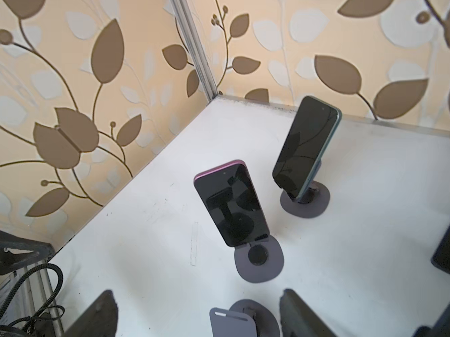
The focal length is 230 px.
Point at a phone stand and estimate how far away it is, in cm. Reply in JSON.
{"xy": [258, 256], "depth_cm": 39.0}
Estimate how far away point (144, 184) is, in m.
0.65
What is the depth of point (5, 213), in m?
0.57
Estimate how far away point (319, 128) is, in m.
0.33
